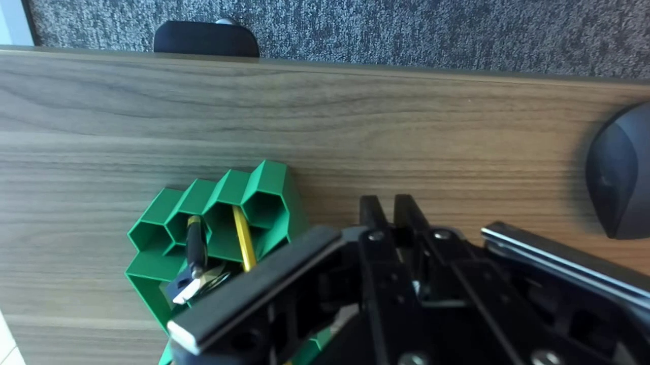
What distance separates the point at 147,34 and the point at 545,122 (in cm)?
91.1

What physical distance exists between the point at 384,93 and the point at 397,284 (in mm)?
155

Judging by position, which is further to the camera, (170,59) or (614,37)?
(614,37)

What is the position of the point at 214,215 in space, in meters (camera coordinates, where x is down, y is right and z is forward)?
(0.020, -0.067, 0.229)

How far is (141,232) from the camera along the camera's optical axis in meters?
0.236

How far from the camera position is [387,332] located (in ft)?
0.249

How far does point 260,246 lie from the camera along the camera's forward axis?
220mm

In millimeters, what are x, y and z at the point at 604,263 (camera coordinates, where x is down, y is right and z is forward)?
(23, 81, 107)

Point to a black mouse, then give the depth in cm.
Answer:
(622, 172), 22.5 cm

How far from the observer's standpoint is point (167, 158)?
244 millimetres

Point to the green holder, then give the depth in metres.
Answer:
(271, 177), 0.228 metres

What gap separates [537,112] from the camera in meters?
0.232

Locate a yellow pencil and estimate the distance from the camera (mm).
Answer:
(245, 239), 214 mm

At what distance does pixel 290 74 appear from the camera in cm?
22.1

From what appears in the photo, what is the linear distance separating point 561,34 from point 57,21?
119.0 centimetres

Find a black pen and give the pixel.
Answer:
(197, 246)

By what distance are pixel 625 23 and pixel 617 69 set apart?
0.358 feet

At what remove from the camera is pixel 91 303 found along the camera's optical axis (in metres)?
0.308

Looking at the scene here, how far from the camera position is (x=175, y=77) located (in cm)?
22.1

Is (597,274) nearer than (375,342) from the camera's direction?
No

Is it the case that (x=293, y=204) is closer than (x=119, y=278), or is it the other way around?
(x=293, y=204)
